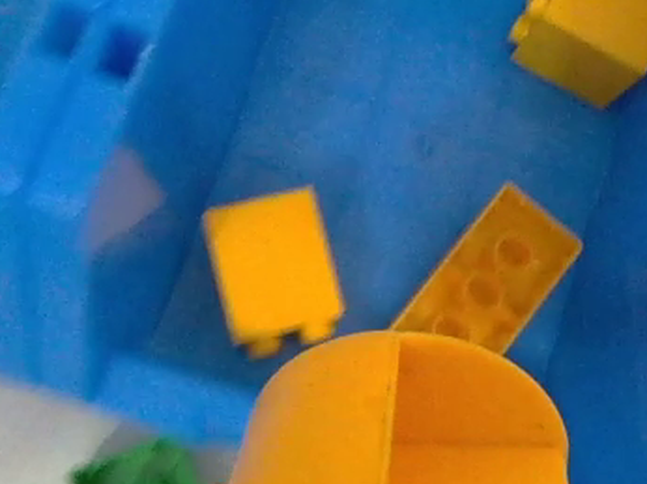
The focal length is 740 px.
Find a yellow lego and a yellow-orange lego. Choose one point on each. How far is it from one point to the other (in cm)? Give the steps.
Yellow lego: at (589, 27), depth ≈ 23.5 cm
Yellow-orange lego: at (487, 288), depth ≈ 22.6 cm
Difference across the image ≈ 9.1 cm
Depth difference = 23.5 - 22.6 = 0.9 cm
Distance = sqrt(difference across the image^2 + depth difference^2) = sqrt(9.1^2 + 0.9^2) = 9.1 cm
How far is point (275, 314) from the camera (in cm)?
20.8
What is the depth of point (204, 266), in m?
0.233
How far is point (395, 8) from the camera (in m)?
0.257
